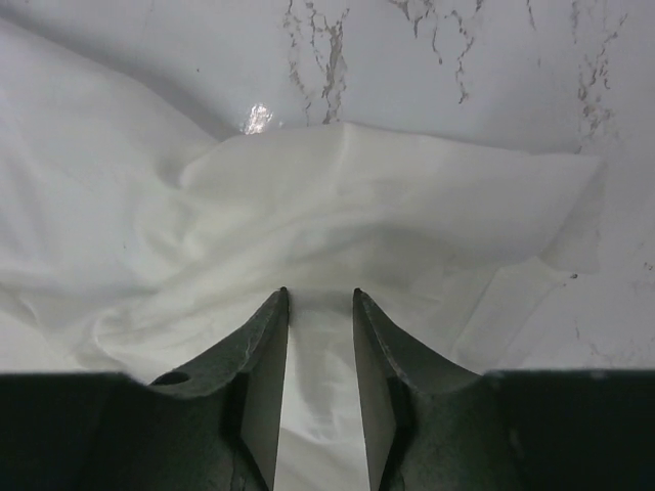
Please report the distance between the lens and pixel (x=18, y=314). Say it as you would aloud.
two hundred thirteen millimetres
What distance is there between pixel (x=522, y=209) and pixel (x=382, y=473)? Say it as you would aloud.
one hundred sixteen millimetres
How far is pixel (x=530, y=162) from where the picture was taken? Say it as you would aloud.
one hundred forty-nine millimetres
